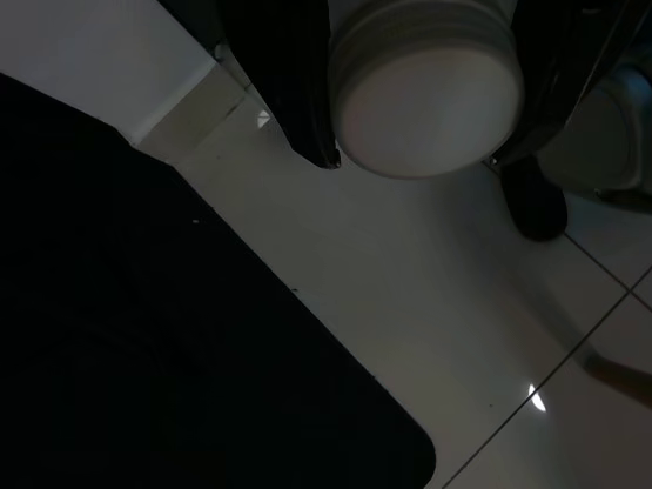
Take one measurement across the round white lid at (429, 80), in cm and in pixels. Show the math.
Actual span ~ 3.0 cm
Edges: (331, 87), (521, 74)
Span in the image = sqrt((521 - 331)**2 + (87 - 74)**2) = 190 px
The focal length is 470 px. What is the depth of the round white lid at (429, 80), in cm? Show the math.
Distance from the camera = focal length * actual span / span in the image = 470 * 3.0 / 190 = 7.4 cm
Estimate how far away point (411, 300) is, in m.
0.598
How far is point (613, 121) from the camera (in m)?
0.293
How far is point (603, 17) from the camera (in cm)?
6.5
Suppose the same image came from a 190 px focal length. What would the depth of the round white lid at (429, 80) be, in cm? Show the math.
Distance from the camera = focal length * actual span / span in the image = 190 * 3.0 / 190 = 3.0 cm
